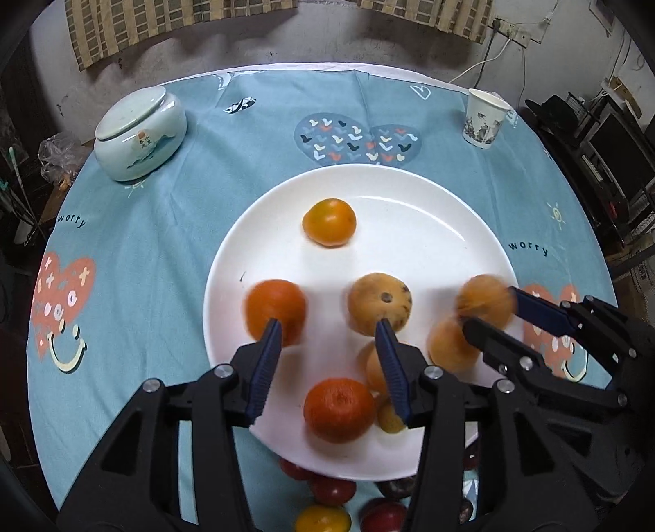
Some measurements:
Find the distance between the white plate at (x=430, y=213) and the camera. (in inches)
9 in
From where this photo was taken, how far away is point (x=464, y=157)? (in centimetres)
29 cm
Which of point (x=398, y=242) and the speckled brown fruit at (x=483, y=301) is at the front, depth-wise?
The speckled brown fruit at (x=483, y=301)
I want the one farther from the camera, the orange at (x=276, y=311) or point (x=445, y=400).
The orange at (x=276, y=311)
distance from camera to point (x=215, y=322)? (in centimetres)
15 cm
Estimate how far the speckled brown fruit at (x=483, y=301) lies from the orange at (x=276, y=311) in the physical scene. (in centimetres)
12 cm
